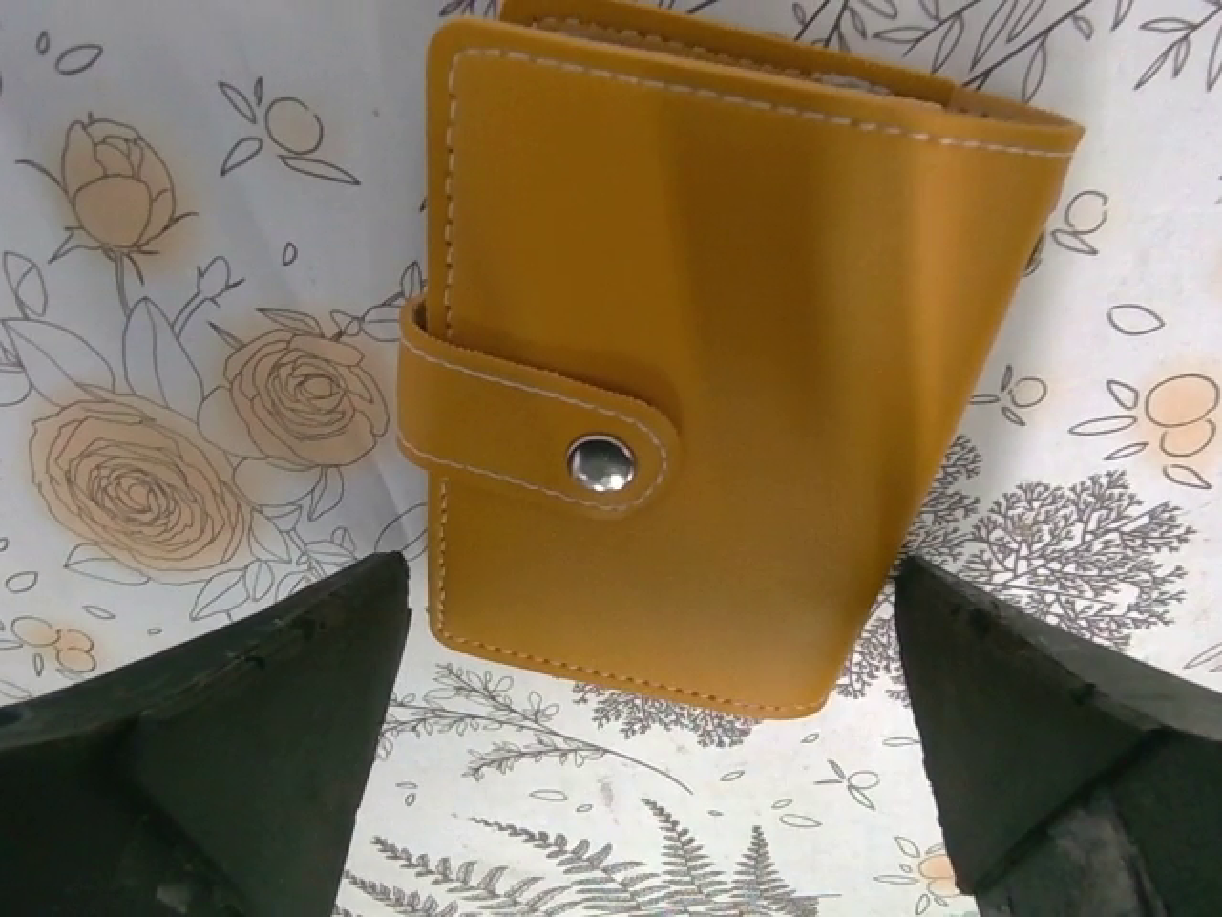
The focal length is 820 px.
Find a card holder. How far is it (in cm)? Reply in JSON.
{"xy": [739, 209], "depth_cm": 9.3}
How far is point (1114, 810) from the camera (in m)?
0.075
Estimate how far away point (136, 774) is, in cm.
7.1
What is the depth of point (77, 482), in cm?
14.8
